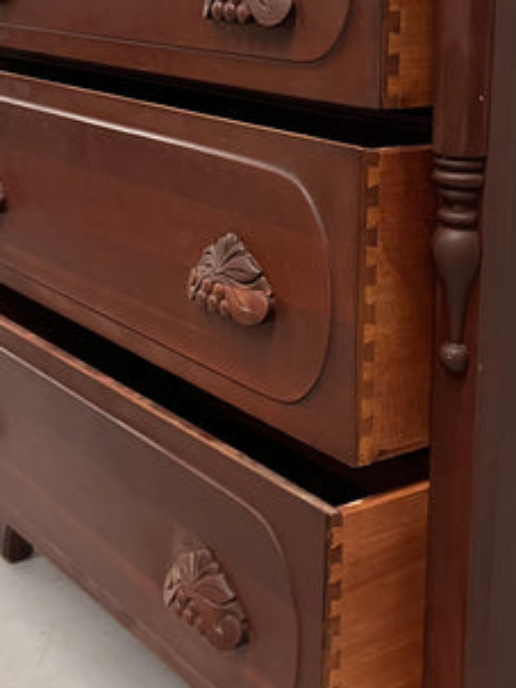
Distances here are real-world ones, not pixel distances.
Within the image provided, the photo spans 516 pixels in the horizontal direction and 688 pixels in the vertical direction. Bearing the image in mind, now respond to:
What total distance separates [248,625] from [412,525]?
158 millimetres

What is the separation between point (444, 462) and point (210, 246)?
24cm

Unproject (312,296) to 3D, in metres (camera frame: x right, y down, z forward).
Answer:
(0.04, -0.03, 0.80)

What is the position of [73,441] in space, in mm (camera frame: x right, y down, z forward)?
(-165, 87, 1130)

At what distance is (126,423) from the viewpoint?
3.41 feet

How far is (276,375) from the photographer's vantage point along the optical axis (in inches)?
33.6

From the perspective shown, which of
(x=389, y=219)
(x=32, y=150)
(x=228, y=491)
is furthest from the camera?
(x=32, y=150)

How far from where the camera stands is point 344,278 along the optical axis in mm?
767

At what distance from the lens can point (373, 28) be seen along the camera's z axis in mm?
718

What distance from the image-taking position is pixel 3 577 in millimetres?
1488

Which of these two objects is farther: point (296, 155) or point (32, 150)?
point (32, 150)

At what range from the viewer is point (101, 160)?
1042mm

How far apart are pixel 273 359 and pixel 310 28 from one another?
0.23m

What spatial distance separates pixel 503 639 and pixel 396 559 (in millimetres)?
101

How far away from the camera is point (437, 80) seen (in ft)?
2.38

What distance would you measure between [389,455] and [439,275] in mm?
130

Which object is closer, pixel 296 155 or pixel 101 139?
pixel 296 155

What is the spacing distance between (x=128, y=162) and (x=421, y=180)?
0.32 m

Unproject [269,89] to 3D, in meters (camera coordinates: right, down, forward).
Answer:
(0.01, -0.17, 0.83)

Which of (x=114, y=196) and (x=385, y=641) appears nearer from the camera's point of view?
(x=385, y=641)

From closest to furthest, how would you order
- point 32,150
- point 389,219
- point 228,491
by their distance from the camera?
point 389,219 < point 228,491 < point 32,150

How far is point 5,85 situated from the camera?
1209 mm

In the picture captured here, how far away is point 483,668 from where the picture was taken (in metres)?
0.84
